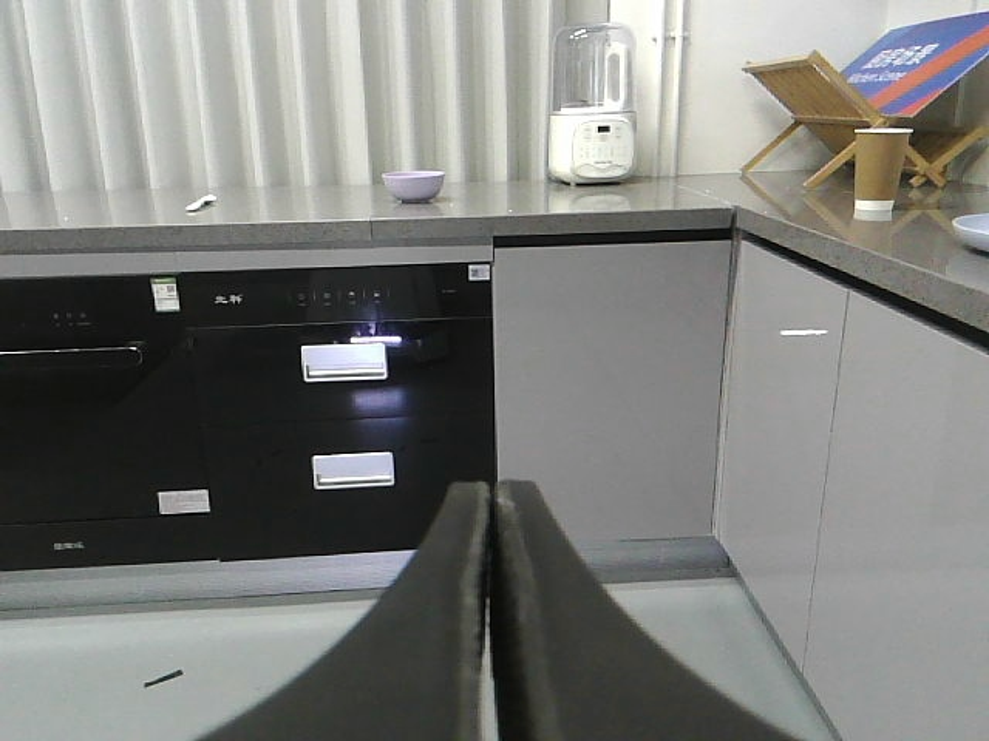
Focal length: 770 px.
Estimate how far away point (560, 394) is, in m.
1.574
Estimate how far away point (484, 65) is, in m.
1.985
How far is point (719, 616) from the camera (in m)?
1.596
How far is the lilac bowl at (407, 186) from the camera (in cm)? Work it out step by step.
Actual size: about 12.0 cm
Endpoints: (385, 186), (442, 186)
Size in the image = 442 - 385 = 57 px
Distance from the camera = focal length * actual size / size in the image = 770 * 12.0 / 57 = 162.1 cm
